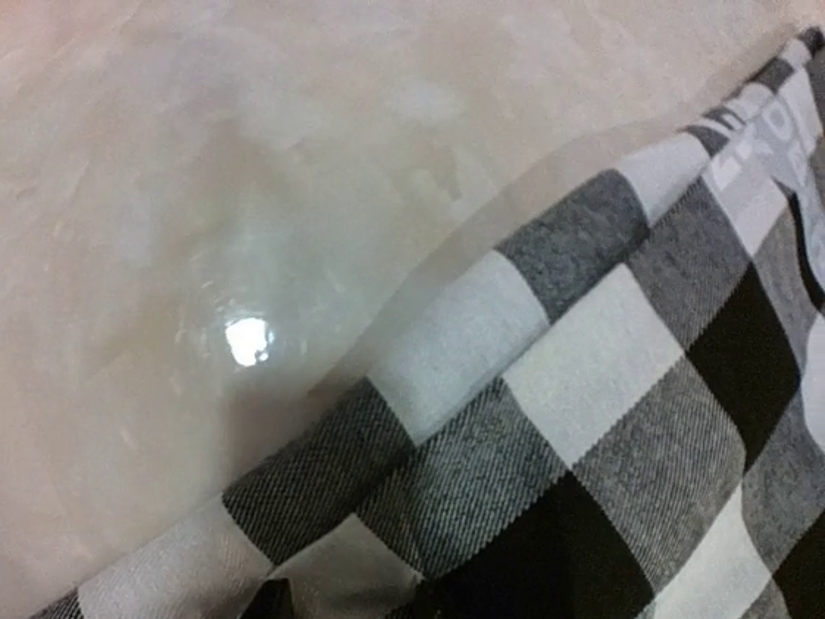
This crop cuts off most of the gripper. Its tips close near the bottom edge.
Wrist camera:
[INFO] left-right and up-down from the gripper axis to the black-and-white checked cloth near <584, 449> (centimeters): right: 4.6; up: 3.0
[INFO] tool tip to the black-and-white checked cloth near <584, 449> along axis (centimeters): 1.2
